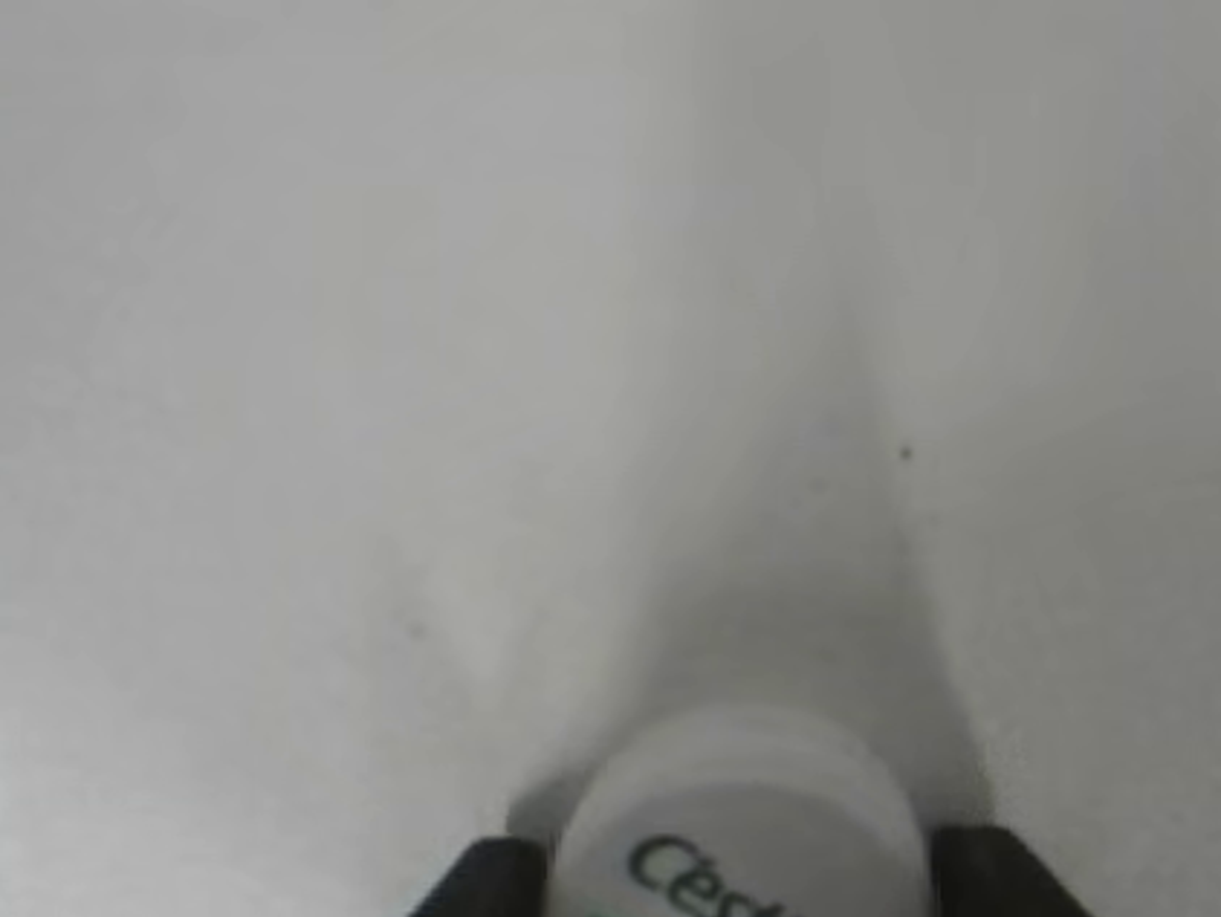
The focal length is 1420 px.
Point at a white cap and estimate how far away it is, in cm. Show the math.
Position in the image: (742, 898)
Opposite edges: (548, 914), (930, 914)
Size in the image = 930 − 548 = 382 px
Actual size ≈ 2.9 cm
Depth = focal length × actual size ÷ size in the image = 1420 × 2.9 ÷ 382 = 10.8 cm
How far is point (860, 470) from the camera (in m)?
0.117
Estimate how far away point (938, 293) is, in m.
0.111
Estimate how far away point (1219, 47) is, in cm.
10.4
